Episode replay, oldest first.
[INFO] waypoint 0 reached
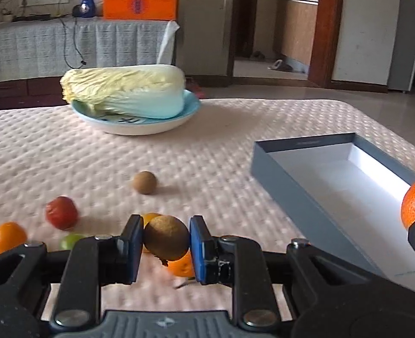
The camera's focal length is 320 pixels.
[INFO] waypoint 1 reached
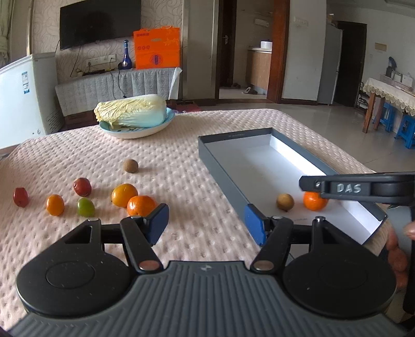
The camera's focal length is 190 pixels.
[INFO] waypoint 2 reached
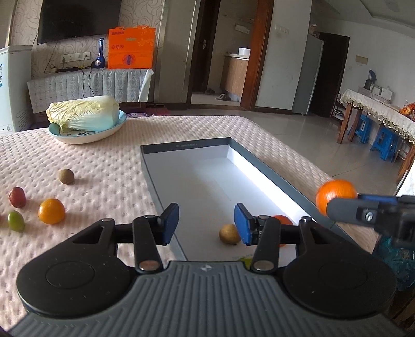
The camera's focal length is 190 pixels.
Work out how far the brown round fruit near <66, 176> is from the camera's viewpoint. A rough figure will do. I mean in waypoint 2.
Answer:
24 cm
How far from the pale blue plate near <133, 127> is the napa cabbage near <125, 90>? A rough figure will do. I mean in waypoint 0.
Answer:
7 cm
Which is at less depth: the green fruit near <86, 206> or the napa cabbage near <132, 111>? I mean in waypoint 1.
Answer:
the green fruit
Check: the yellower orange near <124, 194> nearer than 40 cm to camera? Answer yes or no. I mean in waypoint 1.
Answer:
yes
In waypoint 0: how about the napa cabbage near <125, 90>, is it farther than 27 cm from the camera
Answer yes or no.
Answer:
yes
